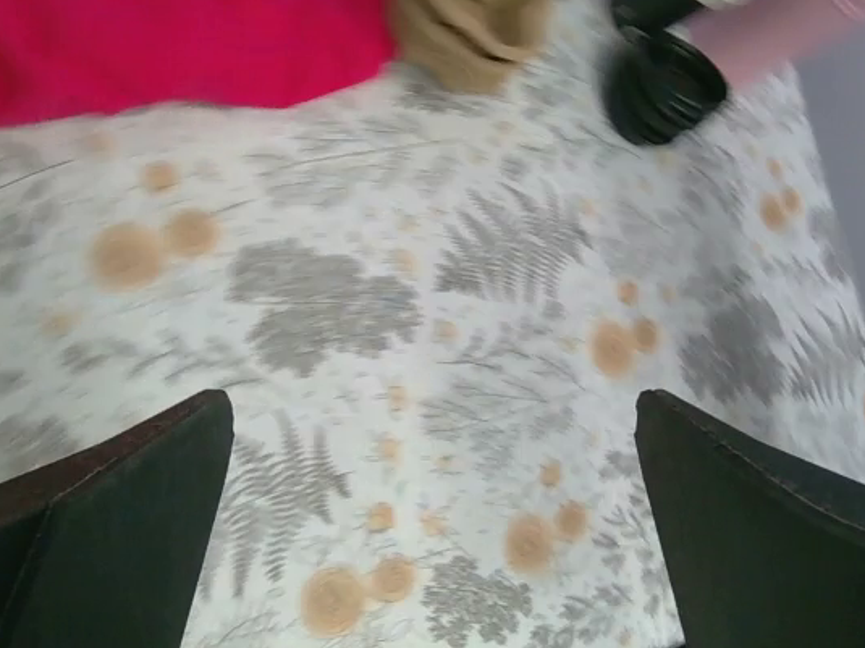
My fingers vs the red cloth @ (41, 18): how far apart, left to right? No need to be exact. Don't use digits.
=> Left twenty-one centimetres
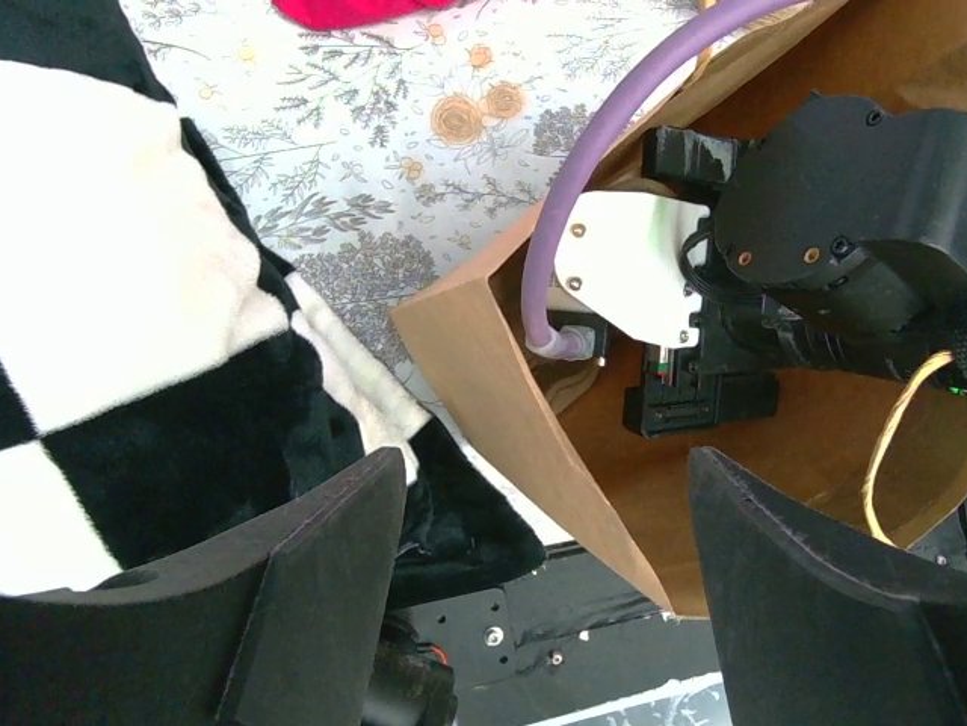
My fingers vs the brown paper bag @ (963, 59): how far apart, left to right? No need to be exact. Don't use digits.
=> Right sixteen centimetres
